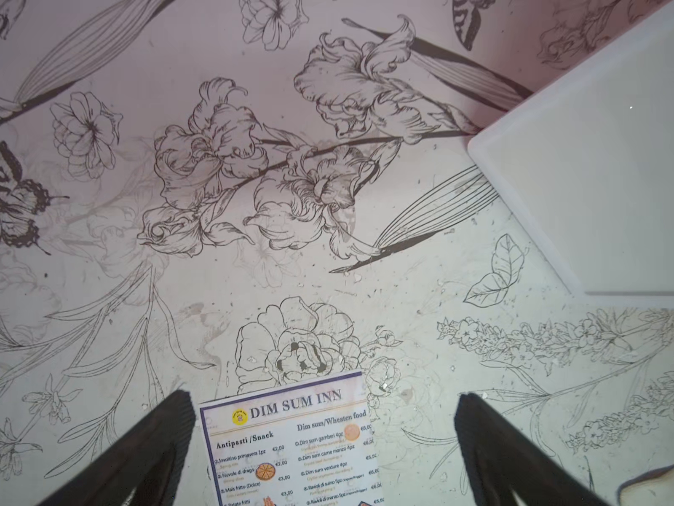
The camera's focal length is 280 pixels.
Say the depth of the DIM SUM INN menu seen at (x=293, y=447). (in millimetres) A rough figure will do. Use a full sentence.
Relative to the camera, the DIM SUM INN menu seen at (x=293, y=447) sits at a depth of 242 mm.
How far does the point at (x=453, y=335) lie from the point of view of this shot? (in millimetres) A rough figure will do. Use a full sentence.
The estimated depth of the point at (x=453, y=335) from the camera is 251 mm.
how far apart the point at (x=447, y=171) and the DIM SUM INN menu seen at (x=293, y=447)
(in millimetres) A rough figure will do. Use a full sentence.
In the real scene, the point at (x=447, y=171) and the DIM SUM INN menu seen at (x=293, y=447) are separated by 256 mm, point to point.
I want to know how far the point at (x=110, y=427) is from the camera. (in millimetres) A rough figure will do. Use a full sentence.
In this image, the depth of the point at (x=110, y=427) is roughly 228 mm.
